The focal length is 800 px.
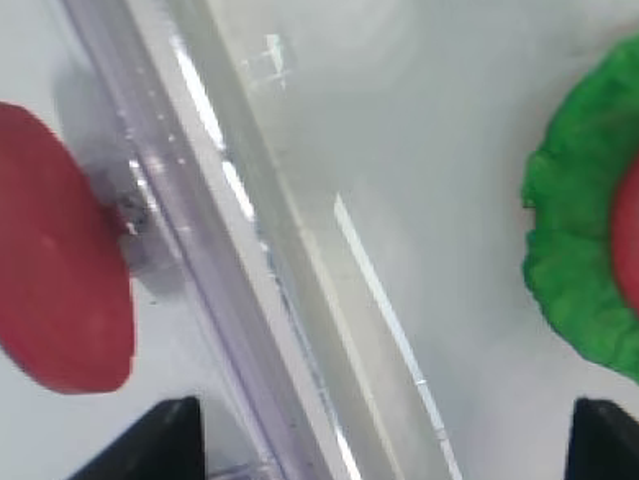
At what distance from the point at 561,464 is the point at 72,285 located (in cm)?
18.4

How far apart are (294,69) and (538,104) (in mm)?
78

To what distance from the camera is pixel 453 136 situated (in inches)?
10.03

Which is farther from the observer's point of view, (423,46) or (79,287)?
(423,46)

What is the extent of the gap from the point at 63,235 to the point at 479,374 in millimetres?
146

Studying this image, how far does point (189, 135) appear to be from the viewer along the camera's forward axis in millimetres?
257

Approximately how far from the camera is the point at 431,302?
271mm

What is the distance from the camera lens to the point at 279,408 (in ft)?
0.927

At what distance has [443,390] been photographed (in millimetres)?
281

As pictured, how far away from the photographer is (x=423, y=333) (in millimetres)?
275

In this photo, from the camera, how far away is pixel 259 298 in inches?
10.70

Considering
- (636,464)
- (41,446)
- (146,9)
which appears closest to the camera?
(636,464)

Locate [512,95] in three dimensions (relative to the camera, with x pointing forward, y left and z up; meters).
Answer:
(0.250, -0.061, 0.046)

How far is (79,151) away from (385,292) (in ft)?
0.354

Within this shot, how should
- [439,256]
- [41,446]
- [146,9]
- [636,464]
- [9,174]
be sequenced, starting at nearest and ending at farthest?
[636,464], [9,174], [146,9], [439,256], [41,446]

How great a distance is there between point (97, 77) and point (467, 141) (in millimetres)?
116

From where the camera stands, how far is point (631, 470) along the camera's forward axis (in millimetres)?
91

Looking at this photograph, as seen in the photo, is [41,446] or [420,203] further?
[41,446]

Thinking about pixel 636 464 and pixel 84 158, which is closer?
pixel 636 464

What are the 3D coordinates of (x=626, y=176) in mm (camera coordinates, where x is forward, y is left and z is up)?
(232, -91, 19)

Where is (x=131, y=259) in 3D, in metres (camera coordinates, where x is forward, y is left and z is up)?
(0.268, 0.061, -0.006)

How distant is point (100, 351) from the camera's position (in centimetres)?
21.5
